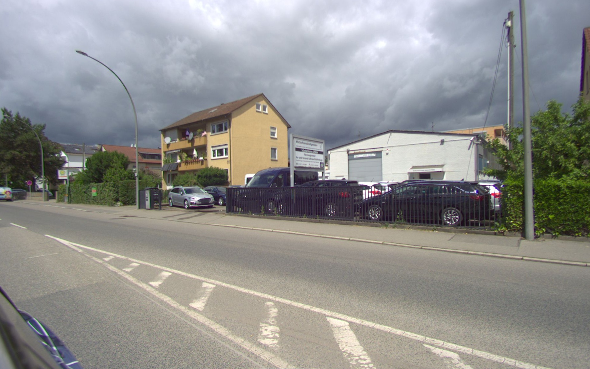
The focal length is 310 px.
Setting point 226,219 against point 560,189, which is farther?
point 226,219

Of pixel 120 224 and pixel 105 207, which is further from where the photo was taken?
pixel 105 207

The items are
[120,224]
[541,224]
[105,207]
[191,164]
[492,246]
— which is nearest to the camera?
[492,246]

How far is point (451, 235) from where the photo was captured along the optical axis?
8.74m

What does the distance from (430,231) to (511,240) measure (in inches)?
84.0

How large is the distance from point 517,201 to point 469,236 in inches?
57.6

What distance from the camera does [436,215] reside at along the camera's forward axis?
10.2 metres

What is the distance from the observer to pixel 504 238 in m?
8.16

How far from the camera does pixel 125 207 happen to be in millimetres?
24275

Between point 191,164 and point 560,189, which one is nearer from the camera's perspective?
point 560,189

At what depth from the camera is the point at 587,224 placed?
7390 millimetres

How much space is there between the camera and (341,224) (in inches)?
449

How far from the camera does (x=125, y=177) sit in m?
25.7

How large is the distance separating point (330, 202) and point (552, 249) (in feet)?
24.2

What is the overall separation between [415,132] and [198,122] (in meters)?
24.0

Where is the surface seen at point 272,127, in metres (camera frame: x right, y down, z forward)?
(-2.29, -6.89, 38.83)

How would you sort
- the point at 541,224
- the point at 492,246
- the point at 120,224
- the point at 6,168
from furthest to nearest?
the point at 6,168, the point at 120,224, the point at 541,224, the point at 492,246

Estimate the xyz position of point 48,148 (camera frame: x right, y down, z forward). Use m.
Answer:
(-35.63, -5.05, 45.11)

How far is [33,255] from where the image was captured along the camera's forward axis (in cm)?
695

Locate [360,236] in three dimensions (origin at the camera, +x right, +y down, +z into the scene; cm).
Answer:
(208, 153, 913)

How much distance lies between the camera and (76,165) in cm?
7530

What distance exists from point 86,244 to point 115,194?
1872 cm

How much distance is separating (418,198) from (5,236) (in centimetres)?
1344
